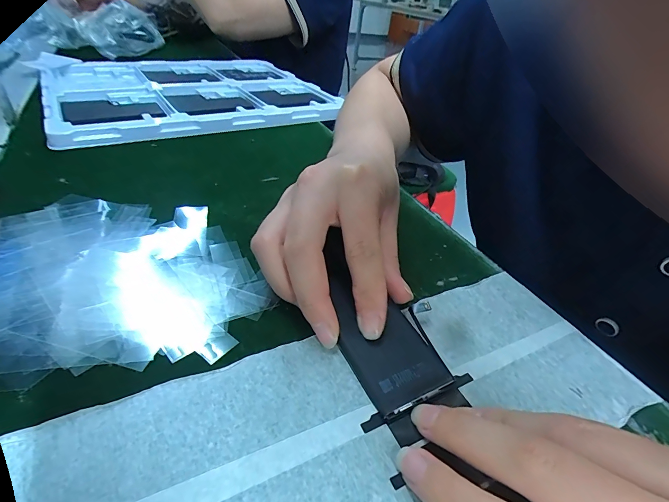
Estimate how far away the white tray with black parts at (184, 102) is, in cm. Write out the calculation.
Endpoints: (43, 131), (342, 98)
Real size ≈ 38.9 cm
Apparent size = √((342 - 43)² + (131 - 98)²) = 301 px
Focal length ≈ 350 px
Distance from the camera = focal length · real size / apparent size = 350 · 38.9 / 301 = 45.2 cm
